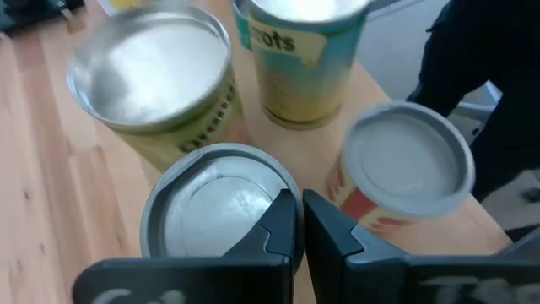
The spot at pixel 84,84 and the red-labelled can at 409,165 differ in depth, and the closer of them is the spot at pixel 84,84.
The distance between the lens and the grey-topped can at 212,207 is 11.5 centimetres.
Between the spot at pixel 87,156 and the spot at pixel 380,32, the one more in the foreground is the spot at pixel 87,156.
Looking at the spot at pixel 133,238 and the spot at pixel 309,33, what sits nearer the lens is the spot at pixel 309,33.
The estimated depth of the spot at pixel 398,153 from the camera is 14.3 centimetres.
